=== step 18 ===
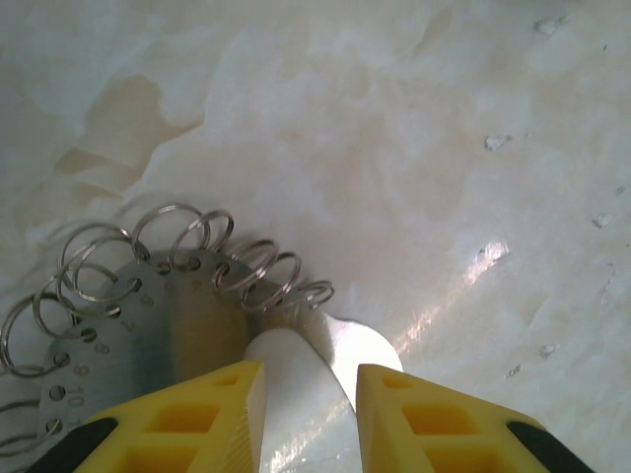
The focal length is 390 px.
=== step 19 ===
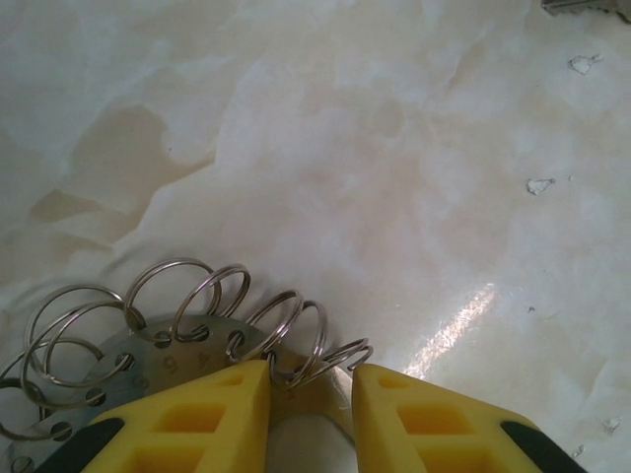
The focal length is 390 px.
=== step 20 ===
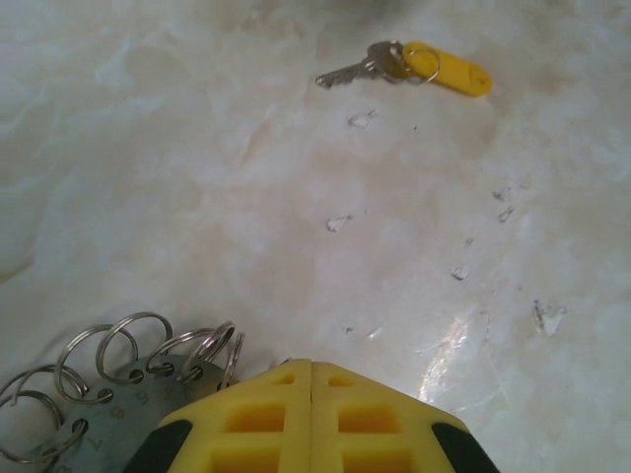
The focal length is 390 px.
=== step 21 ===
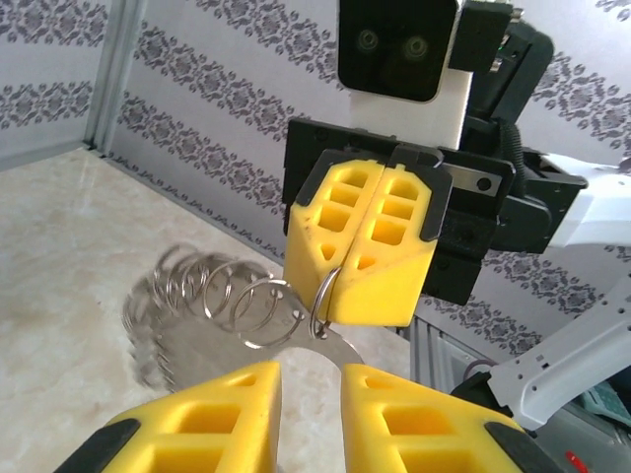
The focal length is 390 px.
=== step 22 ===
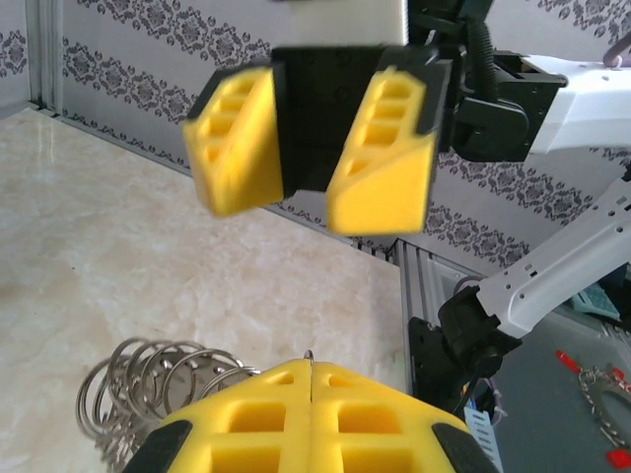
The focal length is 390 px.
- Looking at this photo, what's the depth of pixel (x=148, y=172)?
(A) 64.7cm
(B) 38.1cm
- A
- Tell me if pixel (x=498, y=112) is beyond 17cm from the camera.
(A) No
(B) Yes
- B
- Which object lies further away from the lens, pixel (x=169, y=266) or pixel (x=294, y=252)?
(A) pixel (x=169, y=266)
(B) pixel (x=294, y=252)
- B
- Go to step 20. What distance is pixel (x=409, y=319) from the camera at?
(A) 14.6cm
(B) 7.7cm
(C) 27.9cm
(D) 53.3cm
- A
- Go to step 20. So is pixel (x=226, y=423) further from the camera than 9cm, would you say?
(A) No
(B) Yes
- A
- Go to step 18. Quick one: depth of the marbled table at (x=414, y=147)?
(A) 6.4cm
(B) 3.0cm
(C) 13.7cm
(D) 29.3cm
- C
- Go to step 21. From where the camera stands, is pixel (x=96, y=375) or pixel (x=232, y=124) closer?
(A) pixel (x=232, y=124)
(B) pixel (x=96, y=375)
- B
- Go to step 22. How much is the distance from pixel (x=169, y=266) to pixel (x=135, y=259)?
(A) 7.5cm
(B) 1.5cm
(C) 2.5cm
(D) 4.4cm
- D
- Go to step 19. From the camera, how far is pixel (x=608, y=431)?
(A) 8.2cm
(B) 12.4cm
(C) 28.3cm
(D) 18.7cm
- B
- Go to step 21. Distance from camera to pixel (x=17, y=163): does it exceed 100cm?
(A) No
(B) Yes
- A
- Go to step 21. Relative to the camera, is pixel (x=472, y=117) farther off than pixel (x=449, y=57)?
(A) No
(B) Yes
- B
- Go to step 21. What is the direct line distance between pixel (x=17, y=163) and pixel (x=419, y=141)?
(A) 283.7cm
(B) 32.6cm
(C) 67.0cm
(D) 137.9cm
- C
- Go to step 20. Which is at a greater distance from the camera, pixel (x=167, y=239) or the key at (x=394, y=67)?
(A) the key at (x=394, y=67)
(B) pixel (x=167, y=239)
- A
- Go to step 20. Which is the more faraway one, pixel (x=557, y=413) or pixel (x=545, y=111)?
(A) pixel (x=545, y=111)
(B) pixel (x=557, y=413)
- A
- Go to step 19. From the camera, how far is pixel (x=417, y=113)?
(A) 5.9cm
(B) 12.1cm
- B
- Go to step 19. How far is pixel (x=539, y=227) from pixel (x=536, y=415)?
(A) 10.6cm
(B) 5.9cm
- B
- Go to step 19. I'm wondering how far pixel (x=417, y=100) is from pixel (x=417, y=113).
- 0.5cm.
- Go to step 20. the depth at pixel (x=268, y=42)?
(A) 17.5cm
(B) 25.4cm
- A
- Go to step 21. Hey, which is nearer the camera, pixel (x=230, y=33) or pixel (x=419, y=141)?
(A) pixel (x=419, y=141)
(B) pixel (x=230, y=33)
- A
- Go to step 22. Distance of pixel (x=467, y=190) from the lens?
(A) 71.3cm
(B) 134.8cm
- A
